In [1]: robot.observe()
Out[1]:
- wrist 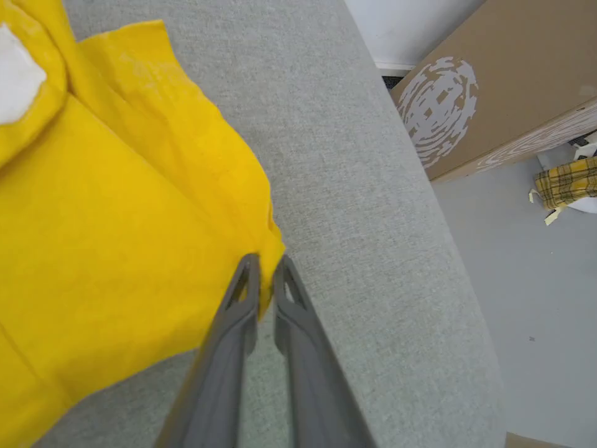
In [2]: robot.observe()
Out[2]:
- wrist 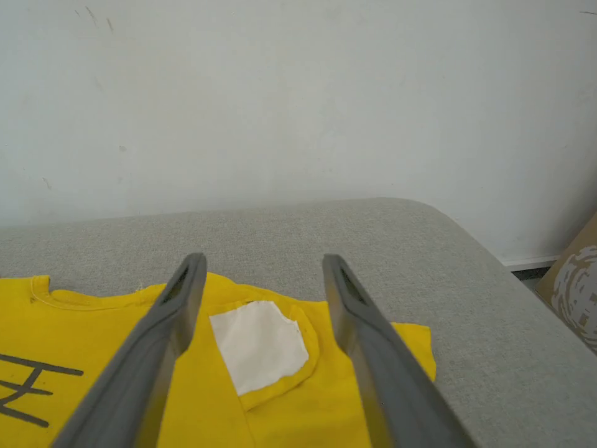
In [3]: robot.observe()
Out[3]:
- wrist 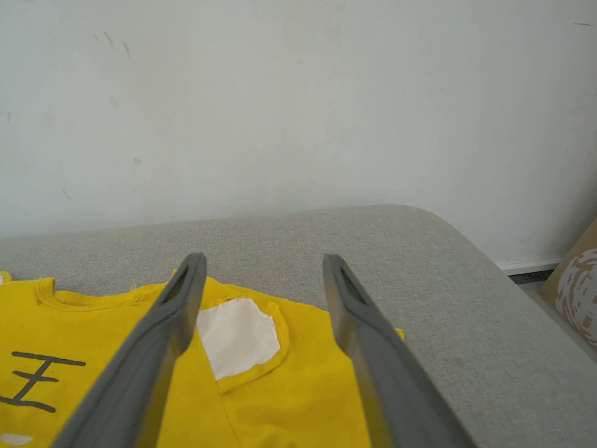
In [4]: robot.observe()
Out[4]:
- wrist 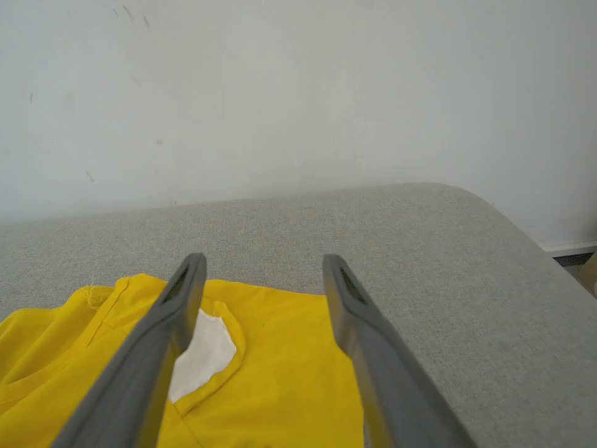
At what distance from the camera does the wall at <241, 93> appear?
Its depth is about 401 mm.
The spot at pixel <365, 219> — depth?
Close to 357 mm.
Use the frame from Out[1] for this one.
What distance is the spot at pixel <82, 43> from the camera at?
Maybe 103 mm.
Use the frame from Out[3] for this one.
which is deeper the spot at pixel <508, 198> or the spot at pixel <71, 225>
the spot at pixel <508, 198>
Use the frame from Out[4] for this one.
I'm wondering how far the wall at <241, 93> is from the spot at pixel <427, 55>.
Around 249 mm.
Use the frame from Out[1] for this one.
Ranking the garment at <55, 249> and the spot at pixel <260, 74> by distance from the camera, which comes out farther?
the spot at pixel <260, 74>
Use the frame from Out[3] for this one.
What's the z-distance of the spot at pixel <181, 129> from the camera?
Estimated at 413 mm.
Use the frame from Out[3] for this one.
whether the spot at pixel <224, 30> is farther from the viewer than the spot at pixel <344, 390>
Yes.
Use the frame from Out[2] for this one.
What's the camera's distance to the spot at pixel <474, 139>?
Depth: 523 mm.
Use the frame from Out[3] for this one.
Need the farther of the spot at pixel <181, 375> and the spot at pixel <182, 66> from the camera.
It's the spot at pixel <182, 66>.
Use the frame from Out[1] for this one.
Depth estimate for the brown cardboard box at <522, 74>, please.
I'd estimate 505 mm.
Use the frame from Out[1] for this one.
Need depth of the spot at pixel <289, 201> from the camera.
Somewhere near 143 mm.
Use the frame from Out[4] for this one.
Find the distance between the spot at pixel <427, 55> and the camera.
I'd say 416 mm.
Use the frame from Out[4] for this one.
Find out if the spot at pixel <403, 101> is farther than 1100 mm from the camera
No.
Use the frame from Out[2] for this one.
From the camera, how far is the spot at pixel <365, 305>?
83 mm.
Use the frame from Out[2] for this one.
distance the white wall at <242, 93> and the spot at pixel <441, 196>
Roughly 399 mm.
